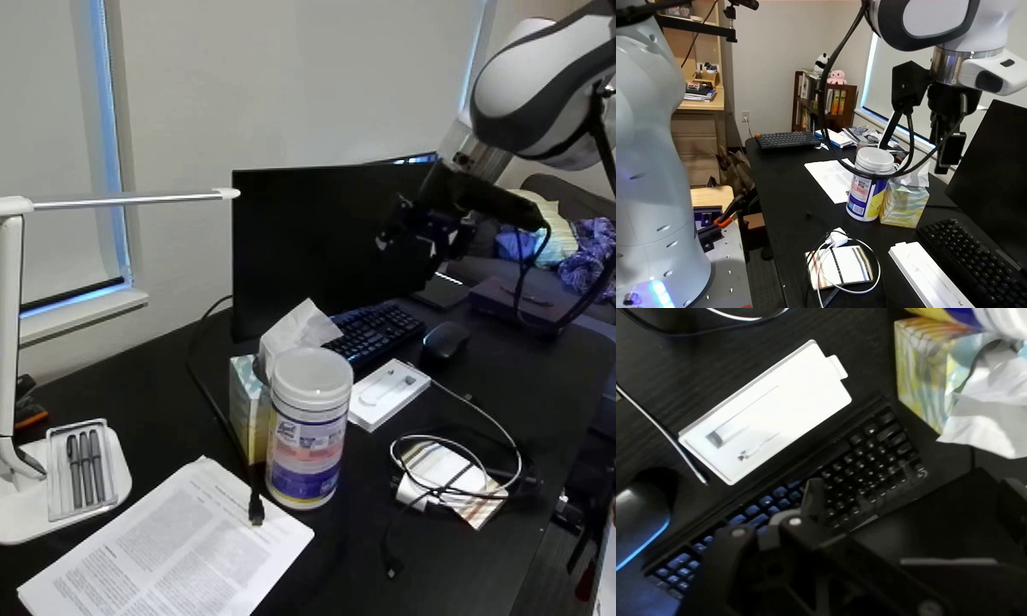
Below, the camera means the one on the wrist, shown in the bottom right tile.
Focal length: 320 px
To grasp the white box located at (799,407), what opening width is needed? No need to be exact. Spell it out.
Ten centimetres
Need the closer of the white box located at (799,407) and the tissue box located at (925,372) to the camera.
The tissue box
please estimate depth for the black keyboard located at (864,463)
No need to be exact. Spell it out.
Forty-seven centimetres
